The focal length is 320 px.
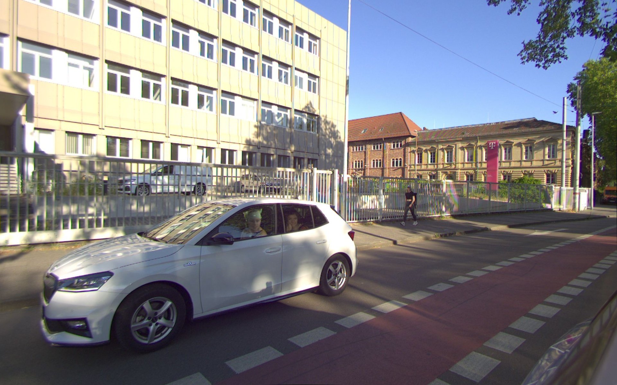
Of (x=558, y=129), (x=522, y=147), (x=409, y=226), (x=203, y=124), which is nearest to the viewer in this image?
(x=409, y=226)

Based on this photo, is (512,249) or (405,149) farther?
(405,149)

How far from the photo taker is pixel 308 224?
4773 mm

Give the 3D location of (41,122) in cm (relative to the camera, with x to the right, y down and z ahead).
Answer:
(-1691, -409, 2050)

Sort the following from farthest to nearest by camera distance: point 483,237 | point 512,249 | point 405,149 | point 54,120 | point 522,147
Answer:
point 405,149
point 522,147
point 54,120
point 483,237
point 512,249

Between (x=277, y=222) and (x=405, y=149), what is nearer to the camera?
(x=277, y=222)

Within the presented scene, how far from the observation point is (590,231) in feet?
41.2

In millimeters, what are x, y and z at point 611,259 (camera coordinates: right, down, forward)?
(6803, 1513, 7074)

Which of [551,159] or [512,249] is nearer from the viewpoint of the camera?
[512,249]

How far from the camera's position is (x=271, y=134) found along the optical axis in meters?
34.2

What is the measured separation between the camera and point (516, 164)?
160ft

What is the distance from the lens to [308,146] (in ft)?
125

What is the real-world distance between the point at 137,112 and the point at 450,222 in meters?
23.2

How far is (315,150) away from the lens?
38950mm

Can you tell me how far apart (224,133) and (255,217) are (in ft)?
89.2

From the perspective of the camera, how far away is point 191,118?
2773 cm

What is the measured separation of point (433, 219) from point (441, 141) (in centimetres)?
4651

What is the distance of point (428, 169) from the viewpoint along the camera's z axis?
58.7 m

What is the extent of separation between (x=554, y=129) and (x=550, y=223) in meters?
38.7

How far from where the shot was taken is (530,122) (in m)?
49.8

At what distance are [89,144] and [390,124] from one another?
5592 cm

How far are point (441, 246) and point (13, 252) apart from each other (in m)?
9.90

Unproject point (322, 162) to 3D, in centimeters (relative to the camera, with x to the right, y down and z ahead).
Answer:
(233, -316, 4004)
